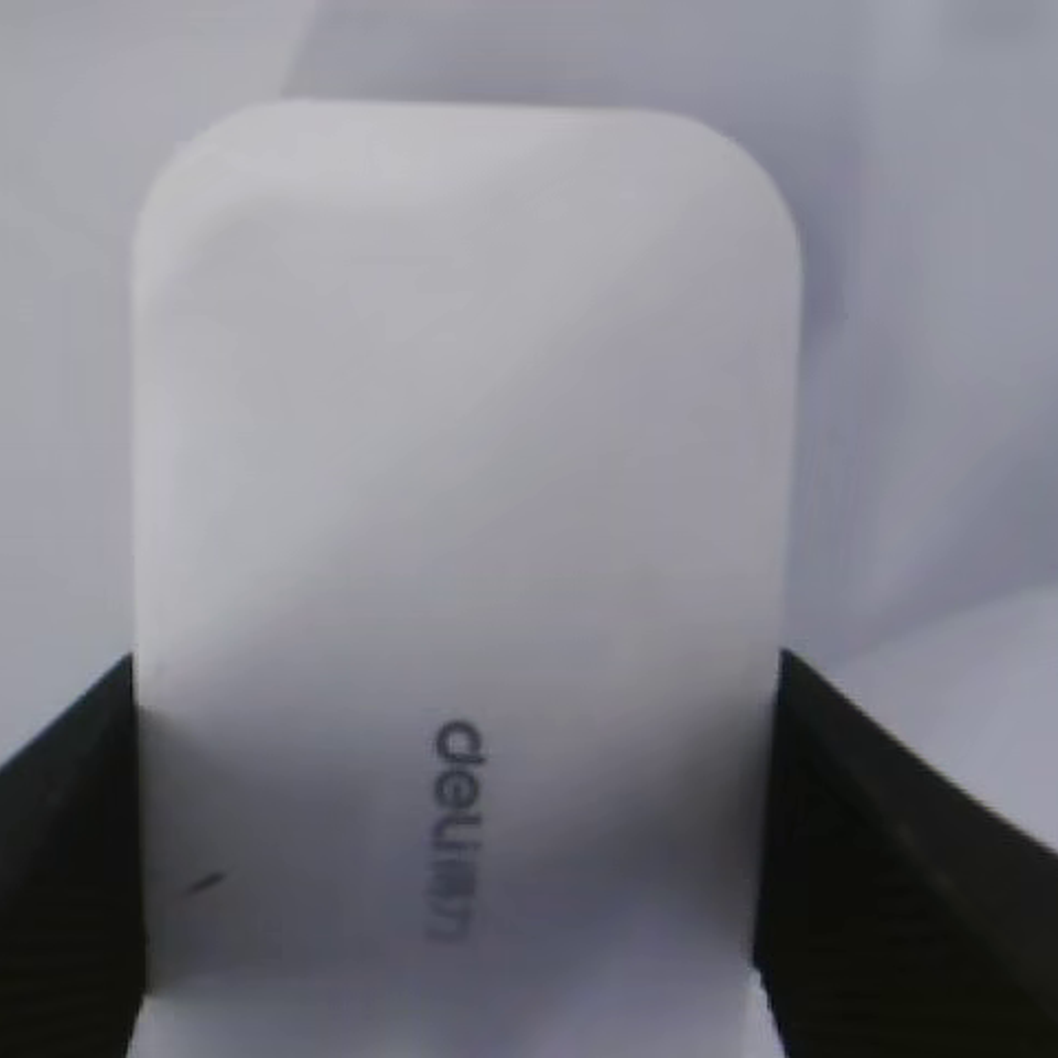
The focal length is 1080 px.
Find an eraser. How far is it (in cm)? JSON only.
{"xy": [457, 552], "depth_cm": 9.6}
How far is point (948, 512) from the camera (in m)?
0.137
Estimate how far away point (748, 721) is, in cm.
10.2
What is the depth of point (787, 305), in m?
0.094
